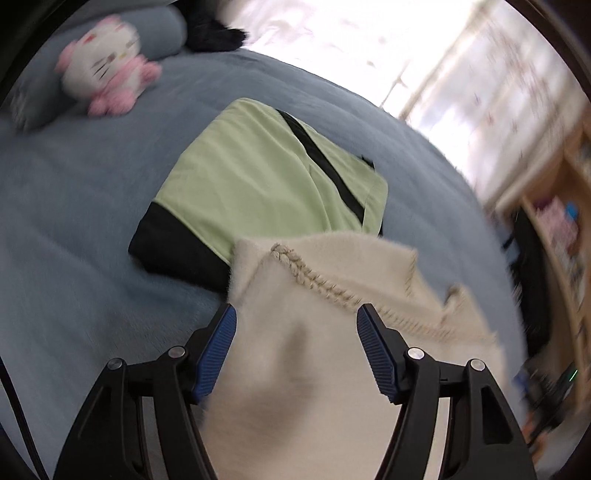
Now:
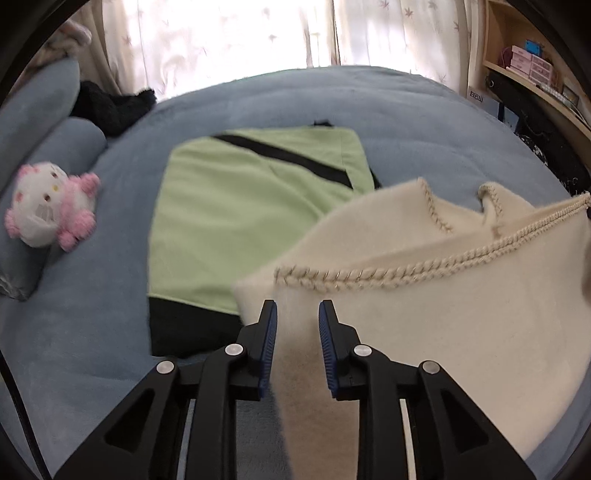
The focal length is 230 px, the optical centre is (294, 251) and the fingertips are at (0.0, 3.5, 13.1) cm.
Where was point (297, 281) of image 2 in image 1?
[288, 262]
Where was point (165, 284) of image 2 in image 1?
[178, 199]
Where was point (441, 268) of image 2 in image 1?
[391, 318]
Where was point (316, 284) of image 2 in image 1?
[299, 273]
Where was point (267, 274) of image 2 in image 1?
[268, 243]
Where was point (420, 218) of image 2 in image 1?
[399, 276]
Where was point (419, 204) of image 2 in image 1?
[403, 267]
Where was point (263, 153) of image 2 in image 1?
[308, 152]
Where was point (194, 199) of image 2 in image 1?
[240, 149]
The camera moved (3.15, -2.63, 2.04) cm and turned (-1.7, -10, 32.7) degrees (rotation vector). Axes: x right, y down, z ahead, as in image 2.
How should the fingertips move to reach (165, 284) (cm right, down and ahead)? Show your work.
Match in image 1: (178, 199)
Lens distortion: large, but it mostly cancels out here
With the camera's turn undone = (178, 199) rotated by (1.7, 10, -32.7) degrees = (212, 252)
Parallax in x = 212 - 165 = 47 px
Pixels from centre = 212 - 294 = -82 px
Depth = (focal length · move right - pixels from centre · move ahead) / parallax = (230 · 3.15 - (-82) · 2.04) / 47 = (724.5 - (-167.28)) / 47 = 891.78 / 47 = 19.0 cm
Right of the camera ≈ -12.1 cm
Down from the camera ≈ 3.0 cm
Offset = (right, down, depth) - fingertips = (-12.1, 3.0, 19.0) - (0.0, 3.5, 13.1) = (-12.1, -0.5, 5.9) cm
Would closing now pinch that exact spot? no
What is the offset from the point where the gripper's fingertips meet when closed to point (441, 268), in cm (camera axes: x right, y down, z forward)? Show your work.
Match in image 1: (391, 318)
Lens distortion: too large to triangulate
Depth by eye ≈ 16.5 cm
Right of the camera ≈ 12.4 cm
Down from the camera ≈ 1.4 cm
Offset = (right, down, depth) - fingertips = (12.4, 1.4, 16.5) - (0.0, 3.5, 13.1) = (12.4, -2.1, 3.4) cm
Would closing now pinch that exact spot? no
